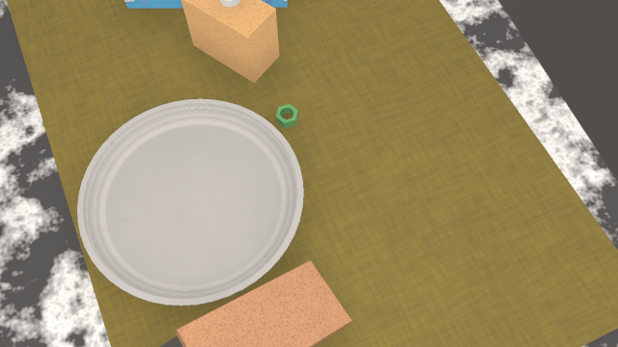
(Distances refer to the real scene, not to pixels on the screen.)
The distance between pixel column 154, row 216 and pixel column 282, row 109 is 5 inches.
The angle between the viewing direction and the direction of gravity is 26 deg.
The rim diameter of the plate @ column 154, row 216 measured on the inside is 6 inches.
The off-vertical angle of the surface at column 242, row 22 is 90 deg.
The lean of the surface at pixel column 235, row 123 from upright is 62 deg.
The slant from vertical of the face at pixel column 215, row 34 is 0 deg.
